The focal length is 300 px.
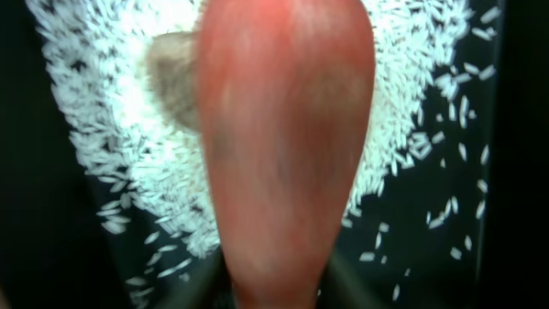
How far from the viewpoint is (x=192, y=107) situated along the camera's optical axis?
11.3cm

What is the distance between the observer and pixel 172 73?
0.109 m

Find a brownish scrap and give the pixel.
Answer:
[170,75]

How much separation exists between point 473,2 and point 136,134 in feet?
0.449

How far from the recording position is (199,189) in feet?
0.401

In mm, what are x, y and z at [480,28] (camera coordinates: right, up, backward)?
(79, 48, -112)

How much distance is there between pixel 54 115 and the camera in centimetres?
10.8

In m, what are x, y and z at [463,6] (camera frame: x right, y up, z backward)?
(0.071, 0.055, -0.110)

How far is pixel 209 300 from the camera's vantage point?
0.241 ft

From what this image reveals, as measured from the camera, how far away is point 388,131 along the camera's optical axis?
12.1 cm

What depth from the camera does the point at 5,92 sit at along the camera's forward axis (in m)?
0.096

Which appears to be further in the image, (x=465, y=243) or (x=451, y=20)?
(x=465, y=243)

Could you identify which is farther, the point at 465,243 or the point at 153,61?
the point at 465,243

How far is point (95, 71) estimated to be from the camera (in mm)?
107

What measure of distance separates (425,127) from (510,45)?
0.043 m

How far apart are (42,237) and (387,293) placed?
0.147 m

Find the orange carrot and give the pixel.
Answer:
[284, 144]

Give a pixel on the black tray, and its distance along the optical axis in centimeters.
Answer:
(451, 190), 13.1 centimeters

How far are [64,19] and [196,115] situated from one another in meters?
0.055
